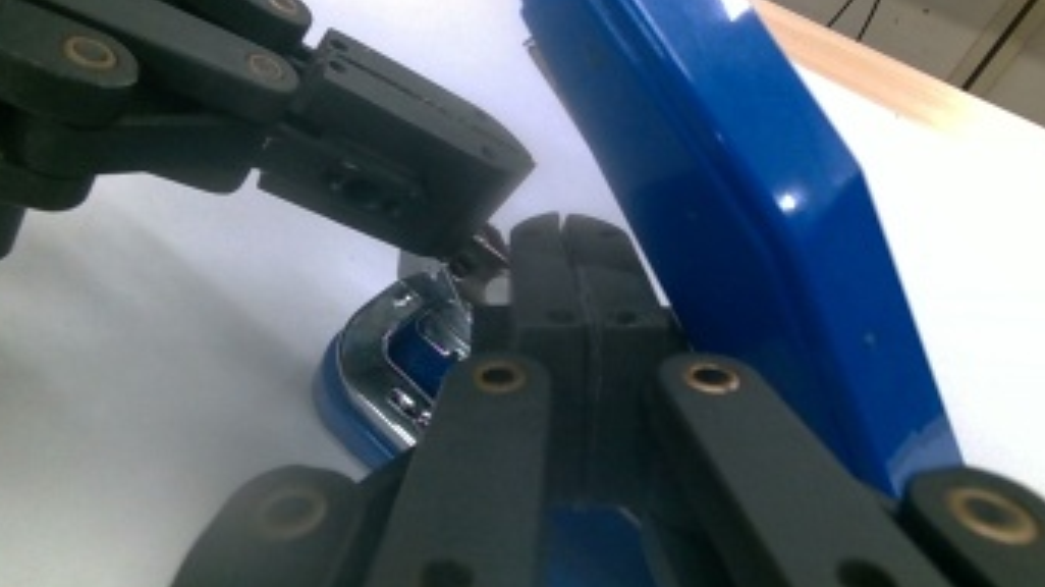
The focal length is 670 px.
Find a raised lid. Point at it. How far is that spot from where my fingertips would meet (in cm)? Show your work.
Where the fingertips would meet: pixel (555, 267), depth ≈ 11.2 cm
Raised lid: pixel (728, 151), depth ≈ 6.8 cm
Forward = object depth - fingertip depth = 6.8 - 11.2 = -4.4 cm
Right of the fingertips ≈ 1.4 cm
Down from the fingertips ≈ -1.4 cm
Total distance = √(forward² + right² + down²) = √((-4.4)² + 1.4² + (-1.4)²) = 4.8 cm
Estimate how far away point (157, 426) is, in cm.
12.8
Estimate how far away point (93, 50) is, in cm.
7.2
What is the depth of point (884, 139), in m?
0.240
